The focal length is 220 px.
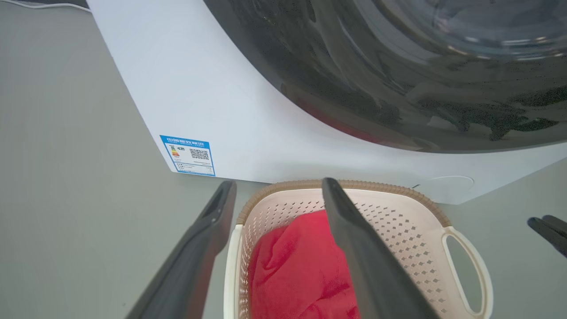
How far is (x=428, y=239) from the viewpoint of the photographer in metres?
0.313

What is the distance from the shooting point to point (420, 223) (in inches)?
12.78

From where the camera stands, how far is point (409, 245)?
0.339 meters
